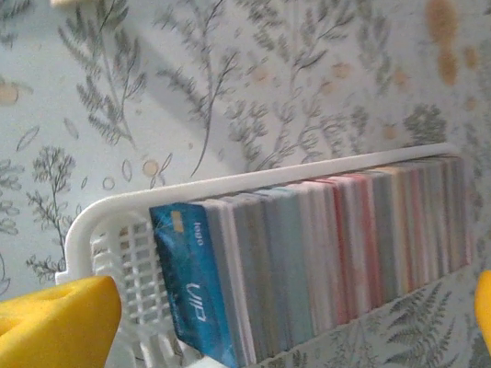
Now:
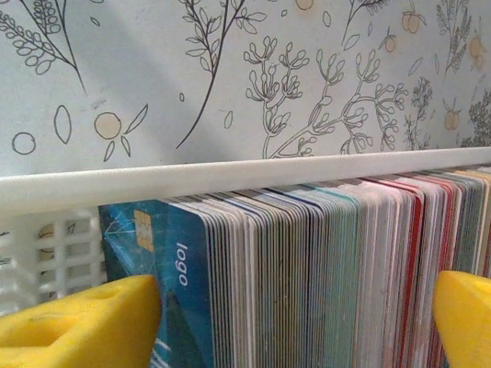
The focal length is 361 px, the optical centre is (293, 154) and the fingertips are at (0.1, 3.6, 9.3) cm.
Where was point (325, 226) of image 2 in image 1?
[274, 206]
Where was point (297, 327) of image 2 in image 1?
[267, 264]
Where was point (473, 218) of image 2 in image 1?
[385, 197]
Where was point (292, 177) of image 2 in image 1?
[256, 183]
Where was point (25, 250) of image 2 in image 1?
[114, 243]
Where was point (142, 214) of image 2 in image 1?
[176, 212]
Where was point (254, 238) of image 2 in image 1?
[232, 214]
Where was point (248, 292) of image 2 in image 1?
[233, 243]
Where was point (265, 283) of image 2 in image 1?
[242, 239]
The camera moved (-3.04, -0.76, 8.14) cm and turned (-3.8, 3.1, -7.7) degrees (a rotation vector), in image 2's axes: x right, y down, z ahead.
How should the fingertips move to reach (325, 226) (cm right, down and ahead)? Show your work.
Match in image 1: (274, 206)
Lens distortion: small
Corrected for the turn = (274, 206) rotated by (3.8, -3.1, 7.7) degrees = (249, 178)
Shift in x = 249 - 325 = -76 px
Pixels from centre = 249 - 293 = -44 px
Depth = (focal length * move right - pixels from centre * move ahead) / shift = (361 * (-3.04) - (-44) * 8.14) / (-76) = (-1097.44 - (-358.16)) / (-76) = -739.28 / (-76) = 9.7 cm
Right of the camera = (x - centre x) * depth / focal length = (325 - 293) * 9.7 / 361 = 0.9 cm
Down from the camera = (y - centre y) * depth / focal length = (226 - 154) * 9.7 / 361 = 1.9 cm
From the fingertips = (right, down, depth) - fingertips = (0.9, 1.9, 9.7) - (0.1, 3.6, 9.3) = (0.8, -1.7, 0.4) cm
Between the fingers? maybe
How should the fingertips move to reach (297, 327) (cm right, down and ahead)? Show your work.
Match in image 1: (267, 264)
Lens distortion: small
Corrected for the turn = (267, 264) rotated by (3.8, -3.1, 7.7) degrees = (235, 233)
Shift in y = 233 - 327 = -94 px
Pixels from centre = 233 - 154 = 79 px
Depth = (focal length * move down - pixels from centre * move ahead) / shift = (361 * (-0.76) - 79 * 8.14) / (-94) = (-274.36 - 643.06) / (-94) = -917.42 / (-94) = 9.8 cm
Right of the camera = (x - centre x) * depth / focal length = (297 - 293) * 9.8 / 361 = 0.1 cm
Down from the camera = (y - centre y) * depth / focal length = (327 - 154) * 9.8 / 361 = 4.7 cm
From the fingertips = (right, down, depth) - fingertips = (0.1, 4.7, 9.8) - (0.1, 3.6, 9.3) = (0.0, 1.1, 0.5) cm
Between the fingers? maybe
